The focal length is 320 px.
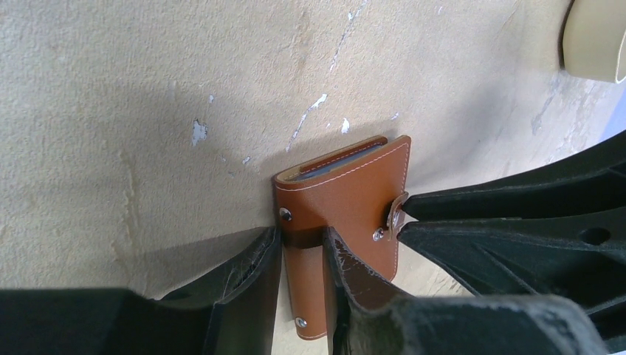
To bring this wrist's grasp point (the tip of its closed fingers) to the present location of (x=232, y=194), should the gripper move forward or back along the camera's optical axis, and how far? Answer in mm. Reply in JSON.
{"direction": "back", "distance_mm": 19}

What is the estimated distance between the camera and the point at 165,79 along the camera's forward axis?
9.8 centimetres

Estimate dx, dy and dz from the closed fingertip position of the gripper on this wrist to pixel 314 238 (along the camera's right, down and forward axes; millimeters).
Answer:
(6, 2, 0)

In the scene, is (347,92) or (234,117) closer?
(234,117)

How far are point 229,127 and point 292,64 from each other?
3.5cm

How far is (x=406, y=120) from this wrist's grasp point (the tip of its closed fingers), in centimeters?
9.1

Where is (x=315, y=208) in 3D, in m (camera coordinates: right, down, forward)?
(-0.001, 0.012, 0.141)

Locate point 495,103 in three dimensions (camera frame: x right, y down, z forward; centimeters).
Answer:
(13.9, -6.0, 24.6)

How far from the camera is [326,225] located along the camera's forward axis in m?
0.149

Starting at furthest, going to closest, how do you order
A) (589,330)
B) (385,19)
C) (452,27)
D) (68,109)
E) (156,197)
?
(452,27) > (385,19) > (156,197) > (68,109) > (589,330)

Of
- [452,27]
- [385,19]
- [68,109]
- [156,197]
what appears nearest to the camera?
[68,109]

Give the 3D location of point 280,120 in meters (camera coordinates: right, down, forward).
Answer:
(-0.015, -0.025, 0.130)

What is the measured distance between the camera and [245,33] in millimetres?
108

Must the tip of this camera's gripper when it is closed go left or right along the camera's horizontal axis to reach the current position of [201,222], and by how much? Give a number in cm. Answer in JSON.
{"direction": "left", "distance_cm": 3.9}

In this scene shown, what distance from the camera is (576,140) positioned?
17.81 inches

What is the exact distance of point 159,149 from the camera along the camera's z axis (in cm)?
10.5

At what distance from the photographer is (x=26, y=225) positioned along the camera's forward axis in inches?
3.56

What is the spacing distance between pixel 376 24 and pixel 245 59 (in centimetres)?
6.6

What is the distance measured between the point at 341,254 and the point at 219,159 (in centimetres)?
5.7

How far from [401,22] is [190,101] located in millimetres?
107

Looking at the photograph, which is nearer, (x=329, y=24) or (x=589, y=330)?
(x=589, y=330)

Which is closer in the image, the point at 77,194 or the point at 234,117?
the point at 77,194

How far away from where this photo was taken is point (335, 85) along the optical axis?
0.463 ft

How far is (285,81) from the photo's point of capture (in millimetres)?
125

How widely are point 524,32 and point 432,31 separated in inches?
4.55

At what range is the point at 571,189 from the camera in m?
0.149

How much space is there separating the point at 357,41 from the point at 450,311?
131 mm
